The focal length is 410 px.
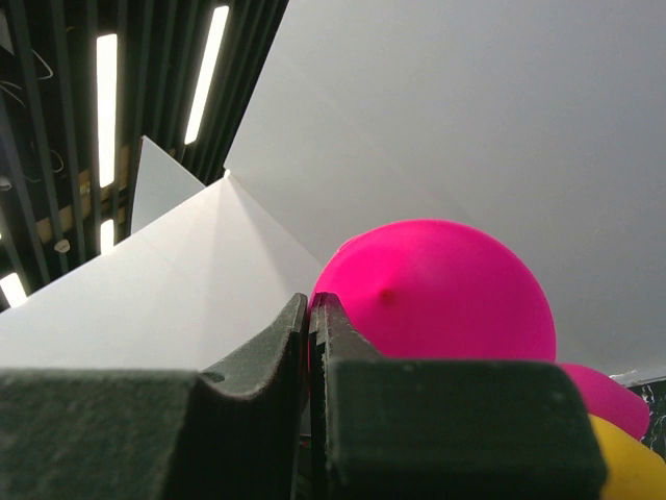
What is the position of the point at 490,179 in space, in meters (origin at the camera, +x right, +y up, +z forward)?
(0.285, 0.135, 0.742)

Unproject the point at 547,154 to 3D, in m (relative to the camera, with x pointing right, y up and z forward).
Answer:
(0.348, 0.161, 0.661)

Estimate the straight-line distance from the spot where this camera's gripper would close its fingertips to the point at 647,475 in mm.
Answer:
422

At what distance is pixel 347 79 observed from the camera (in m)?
0.798

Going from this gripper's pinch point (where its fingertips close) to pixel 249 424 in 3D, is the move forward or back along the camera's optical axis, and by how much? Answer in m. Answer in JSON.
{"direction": "back", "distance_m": 0.103}

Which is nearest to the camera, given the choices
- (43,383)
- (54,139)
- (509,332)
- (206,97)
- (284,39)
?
(43,383)

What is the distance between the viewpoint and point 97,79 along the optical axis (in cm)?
206.5

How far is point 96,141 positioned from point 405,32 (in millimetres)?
2275

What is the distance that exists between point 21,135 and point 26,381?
2597mm

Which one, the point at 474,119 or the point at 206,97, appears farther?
the point at 206,97

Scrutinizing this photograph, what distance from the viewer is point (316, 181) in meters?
0.990

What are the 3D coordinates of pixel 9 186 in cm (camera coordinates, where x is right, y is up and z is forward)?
(-173.8, 35.9, 217.1)

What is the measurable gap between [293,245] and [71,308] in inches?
21.02

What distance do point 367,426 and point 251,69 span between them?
11.028 ft

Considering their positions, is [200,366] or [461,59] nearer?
[461,59]

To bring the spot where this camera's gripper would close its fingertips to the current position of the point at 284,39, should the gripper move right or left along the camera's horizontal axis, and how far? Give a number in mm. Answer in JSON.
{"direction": "left", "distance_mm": 92}

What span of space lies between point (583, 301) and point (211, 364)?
0.755 meters

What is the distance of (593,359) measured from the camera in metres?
0.807

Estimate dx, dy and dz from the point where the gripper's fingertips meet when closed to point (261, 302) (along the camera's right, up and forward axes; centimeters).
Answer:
(-16.7, -10.1, 84.8)

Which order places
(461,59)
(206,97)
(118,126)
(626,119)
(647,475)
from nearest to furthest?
(647,475)
(626,119)
(461,59)
(118,126)
(206,97)

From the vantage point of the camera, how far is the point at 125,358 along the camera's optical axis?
0.818 metres

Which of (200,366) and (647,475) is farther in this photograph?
(200,366)

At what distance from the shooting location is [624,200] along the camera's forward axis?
0.630 metres

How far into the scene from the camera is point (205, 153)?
345.6cm

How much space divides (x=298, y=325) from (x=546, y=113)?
66.7 cm

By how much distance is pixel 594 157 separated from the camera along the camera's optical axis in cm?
62.3

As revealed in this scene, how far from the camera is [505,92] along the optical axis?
64.8 cm
